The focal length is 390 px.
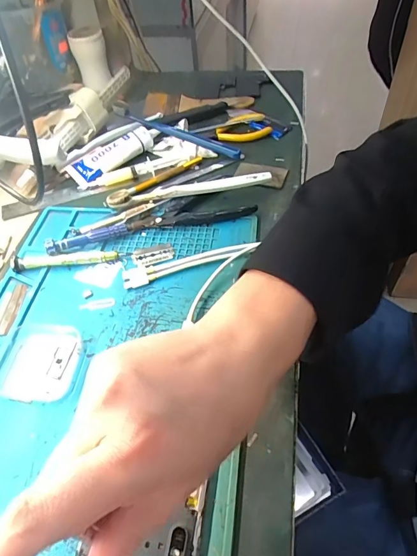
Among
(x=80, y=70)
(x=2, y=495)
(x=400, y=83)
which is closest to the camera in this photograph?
(x=2, y=495)

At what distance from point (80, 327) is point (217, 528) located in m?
0.19

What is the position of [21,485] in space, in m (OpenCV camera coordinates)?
(-0.130, 0.144, 0.270)

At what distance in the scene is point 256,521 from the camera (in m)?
0.25

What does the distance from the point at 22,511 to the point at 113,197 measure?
0.34 metres

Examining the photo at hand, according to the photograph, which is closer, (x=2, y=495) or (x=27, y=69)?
(x=2, y=495)

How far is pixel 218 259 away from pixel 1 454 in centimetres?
23.8

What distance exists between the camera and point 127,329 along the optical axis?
0.34 meters

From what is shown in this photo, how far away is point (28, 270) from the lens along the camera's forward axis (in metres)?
0.39

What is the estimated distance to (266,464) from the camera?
0.882ft

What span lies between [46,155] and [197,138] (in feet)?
0.60

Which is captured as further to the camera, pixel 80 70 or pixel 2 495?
pixel 80 70

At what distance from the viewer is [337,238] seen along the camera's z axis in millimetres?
246

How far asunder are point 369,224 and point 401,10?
1030 mm

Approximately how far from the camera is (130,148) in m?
0.50

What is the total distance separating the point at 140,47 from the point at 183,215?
38.0 centimetres

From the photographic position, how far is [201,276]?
14.69 inches

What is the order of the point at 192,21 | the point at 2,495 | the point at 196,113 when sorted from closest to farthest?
1. the point at 2,495
2. the point at 196,113
3. the point at 192,21

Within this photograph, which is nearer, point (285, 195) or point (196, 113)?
point (285, 195)

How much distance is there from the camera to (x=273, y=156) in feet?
1.61

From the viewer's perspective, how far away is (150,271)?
0.38 m

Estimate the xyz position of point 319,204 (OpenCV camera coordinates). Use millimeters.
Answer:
(70, -47, 246)

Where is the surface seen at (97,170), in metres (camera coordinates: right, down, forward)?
(-0.138, -0.133, 0.481)
